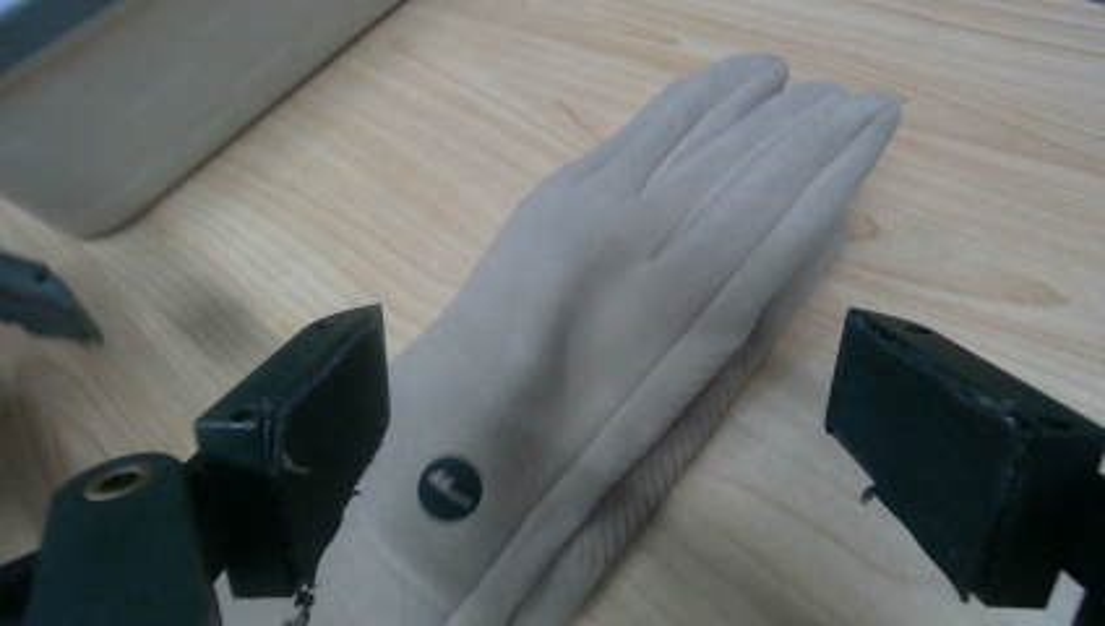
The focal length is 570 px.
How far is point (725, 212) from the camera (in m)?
0.15
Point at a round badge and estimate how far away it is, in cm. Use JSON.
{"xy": [449, 489], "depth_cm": 13.2}
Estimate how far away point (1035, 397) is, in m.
0.07
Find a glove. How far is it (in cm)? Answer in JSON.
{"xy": [611, 319], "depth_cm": 15.3}
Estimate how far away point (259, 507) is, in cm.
6.6
